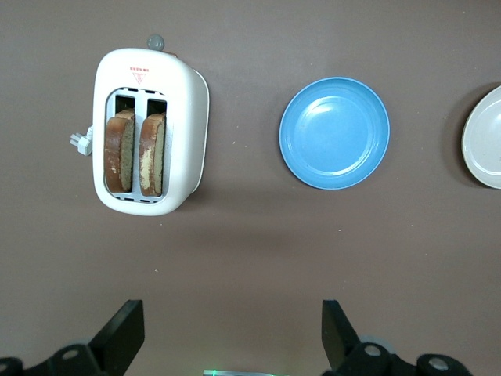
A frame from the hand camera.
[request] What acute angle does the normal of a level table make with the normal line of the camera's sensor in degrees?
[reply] 12
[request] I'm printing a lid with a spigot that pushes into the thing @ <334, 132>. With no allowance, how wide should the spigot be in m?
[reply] 0.185
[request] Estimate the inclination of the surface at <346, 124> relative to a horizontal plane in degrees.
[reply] 1
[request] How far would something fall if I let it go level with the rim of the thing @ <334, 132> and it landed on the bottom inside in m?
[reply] 0.014
